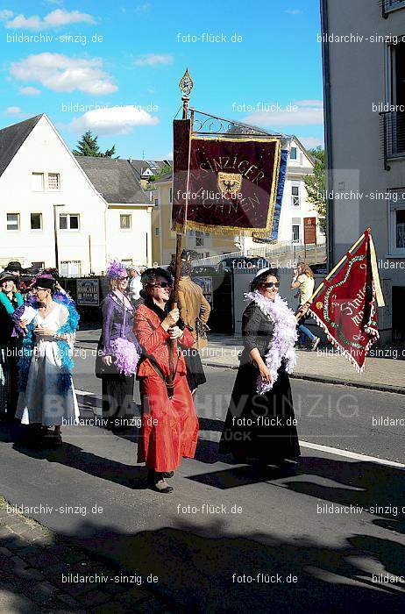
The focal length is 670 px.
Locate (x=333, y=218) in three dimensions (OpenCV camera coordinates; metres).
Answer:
(3.60, -2.42, 18.45)

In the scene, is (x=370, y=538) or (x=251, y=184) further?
(x=251, y=184)

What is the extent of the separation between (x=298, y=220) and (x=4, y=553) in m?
54.7

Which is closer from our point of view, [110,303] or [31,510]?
[31,510]

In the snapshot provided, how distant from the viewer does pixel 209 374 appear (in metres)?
13.1

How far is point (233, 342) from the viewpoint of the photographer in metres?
17.7

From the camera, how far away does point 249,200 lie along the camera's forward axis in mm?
6430

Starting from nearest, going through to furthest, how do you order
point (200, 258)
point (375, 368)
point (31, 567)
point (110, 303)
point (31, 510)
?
point (31, 567), point (31, 510), point (110, 303), point (375, 368), point (200, 258)

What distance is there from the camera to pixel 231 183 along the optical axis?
6.29 meters

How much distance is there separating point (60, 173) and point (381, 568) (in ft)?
144

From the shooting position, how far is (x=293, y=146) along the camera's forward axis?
57.1m

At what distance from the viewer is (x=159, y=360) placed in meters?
5.97

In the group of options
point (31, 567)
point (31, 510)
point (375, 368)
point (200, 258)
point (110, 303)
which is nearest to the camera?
point (31, 567)

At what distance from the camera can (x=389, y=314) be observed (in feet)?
54.1

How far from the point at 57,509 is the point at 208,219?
287 cm

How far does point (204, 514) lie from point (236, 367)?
8163 millimetres

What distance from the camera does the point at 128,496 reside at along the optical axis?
19.7 feet

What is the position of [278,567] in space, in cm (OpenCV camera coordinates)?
(51, 175, 454)

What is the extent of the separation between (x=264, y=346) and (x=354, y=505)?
1.80m

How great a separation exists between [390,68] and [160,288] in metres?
13.4

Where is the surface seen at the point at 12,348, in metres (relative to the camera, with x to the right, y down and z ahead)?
(-2.56, 0.56, 9.05)

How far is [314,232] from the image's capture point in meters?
24.3
